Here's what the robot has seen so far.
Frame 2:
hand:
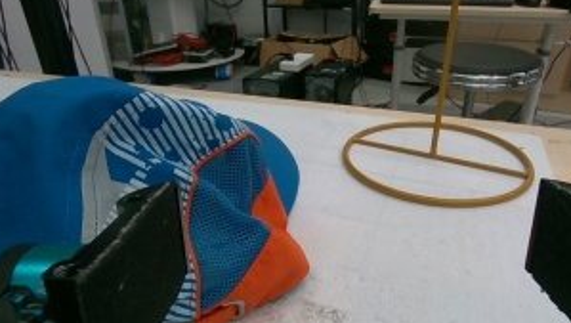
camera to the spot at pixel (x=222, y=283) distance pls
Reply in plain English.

That's 18.5 cm.

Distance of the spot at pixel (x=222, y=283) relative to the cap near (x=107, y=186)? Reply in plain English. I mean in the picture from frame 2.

I'd say 6.3 cm.

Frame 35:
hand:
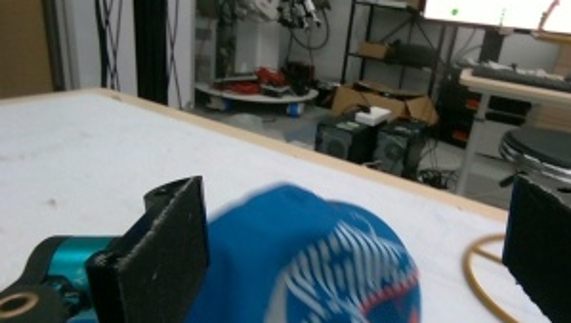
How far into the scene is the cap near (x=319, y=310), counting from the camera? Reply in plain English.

14.7 cm.

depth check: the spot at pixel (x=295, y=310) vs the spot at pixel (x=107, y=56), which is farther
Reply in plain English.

I think the spot at pixel (x=107, y=56).

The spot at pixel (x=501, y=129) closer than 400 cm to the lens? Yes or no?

Yes

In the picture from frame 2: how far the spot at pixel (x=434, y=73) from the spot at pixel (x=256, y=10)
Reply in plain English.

That's roughly 265.4 cm.

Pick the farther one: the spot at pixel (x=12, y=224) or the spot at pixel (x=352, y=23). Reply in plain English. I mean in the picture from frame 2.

The more distant is the spot at pixel (x=352, y=23).

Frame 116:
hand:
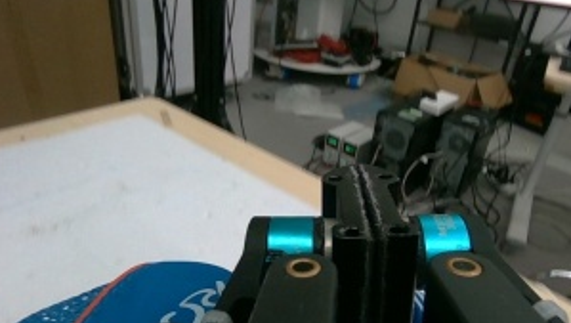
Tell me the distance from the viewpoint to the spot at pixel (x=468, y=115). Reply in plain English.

166.6 cm or so.

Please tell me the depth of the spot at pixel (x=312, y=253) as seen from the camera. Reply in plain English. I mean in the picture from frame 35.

Roughly 14.5 cm.

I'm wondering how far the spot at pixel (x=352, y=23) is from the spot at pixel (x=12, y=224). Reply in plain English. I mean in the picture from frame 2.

It's about 303.2 cm.

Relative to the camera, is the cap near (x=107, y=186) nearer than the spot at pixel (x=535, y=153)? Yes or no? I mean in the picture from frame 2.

Yes

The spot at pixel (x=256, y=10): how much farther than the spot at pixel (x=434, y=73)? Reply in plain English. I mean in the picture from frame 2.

Estimated 239.5 cm.

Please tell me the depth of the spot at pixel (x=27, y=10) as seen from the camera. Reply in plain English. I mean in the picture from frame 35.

180.8 cm, roughly.

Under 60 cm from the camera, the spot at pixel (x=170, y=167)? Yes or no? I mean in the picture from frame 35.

Yes

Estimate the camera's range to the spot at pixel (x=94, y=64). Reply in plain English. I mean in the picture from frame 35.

196.6 cm, roughly.

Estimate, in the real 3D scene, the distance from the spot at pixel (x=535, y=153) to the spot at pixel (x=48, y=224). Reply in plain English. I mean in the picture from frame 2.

They're about 37.6 cm apart.

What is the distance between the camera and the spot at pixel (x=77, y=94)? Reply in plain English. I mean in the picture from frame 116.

I'd estimate 191.2 cm.

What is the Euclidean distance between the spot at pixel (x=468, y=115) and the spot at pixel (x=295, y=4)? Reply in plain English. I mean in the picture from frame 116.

approx 178.0 cm

